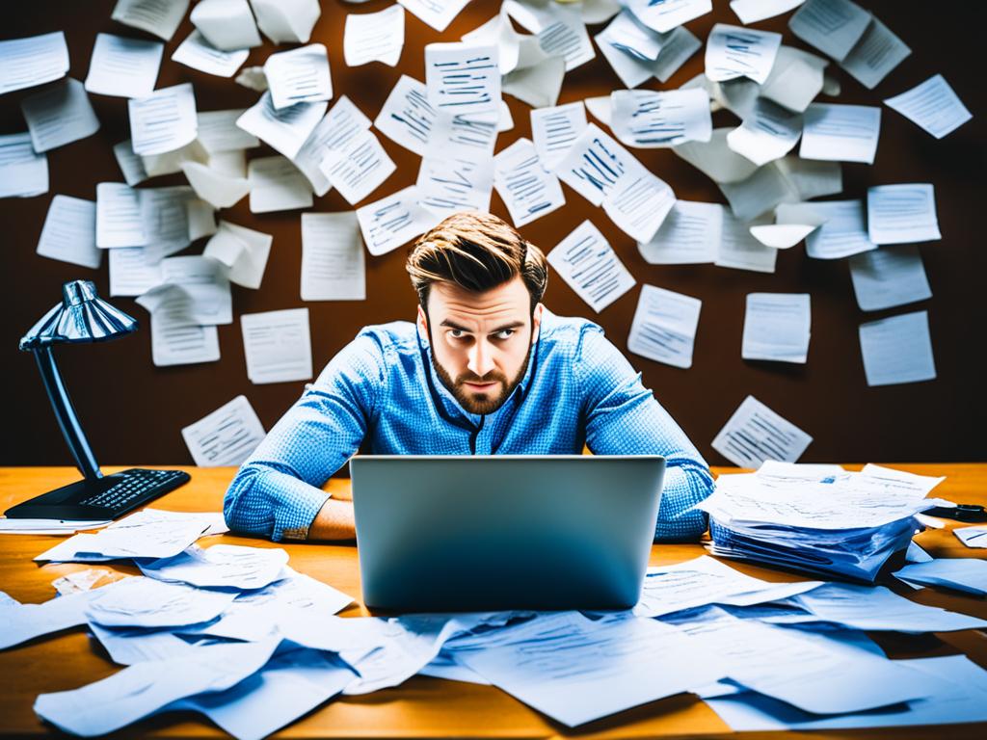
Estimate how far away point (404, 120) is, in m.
1.841
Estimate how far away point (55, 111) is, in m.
1.840
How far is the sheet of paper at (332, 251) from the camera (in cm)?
187.8
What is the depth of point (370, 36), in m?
1.805
